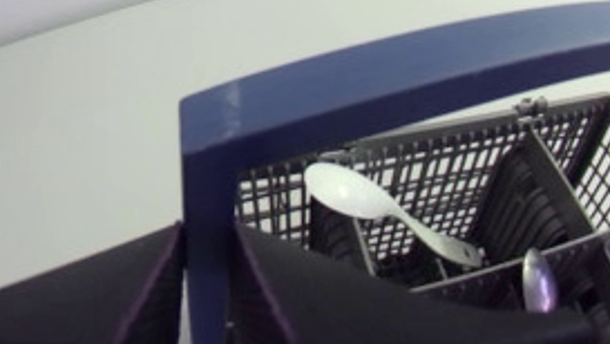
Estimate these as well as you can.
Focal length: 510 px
- Work out how much farther the spot at pixel [90, 132] lies from the camera than the spot at pixel [59, 251] does. Reply in plain English.
- 7.7 cm farther.
- Estimate the distance from the camera to the spot at pixel [557, 1]. Reply in plain English.
- 52.8 cm.
- I'm wondering how far the spot at pixel [112, 224] is from the spot at pixel [237, 23]. Reply in plain English.
- I get 25.6 cm.
- How far is the spot at pixel [557, 1] away from the spot at pixel [90, 132]? Reply in plain English.
- About 52.8 cm apart.
